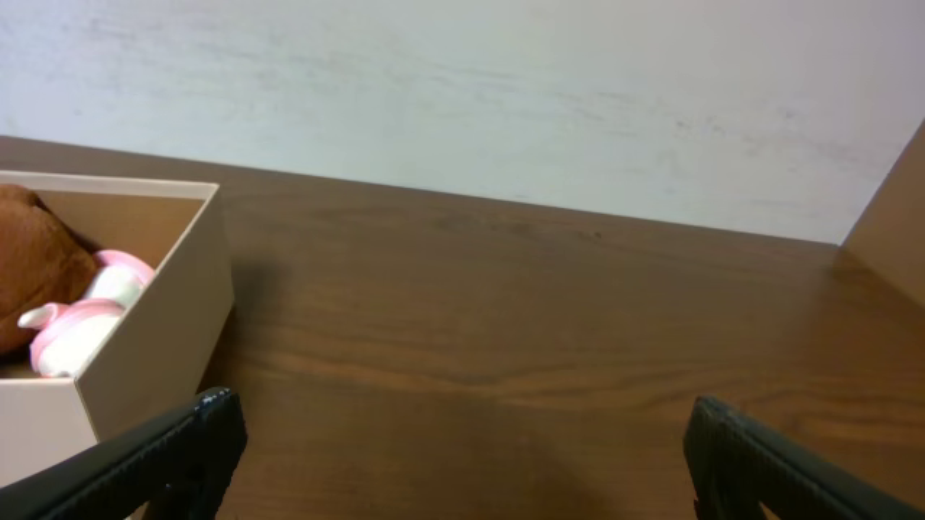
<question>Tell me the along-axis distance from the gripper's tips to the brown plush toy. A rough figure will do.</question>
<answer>approximately 170 mm</answer>
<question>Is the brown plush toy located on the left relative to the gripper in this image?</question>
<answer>yes</answer>
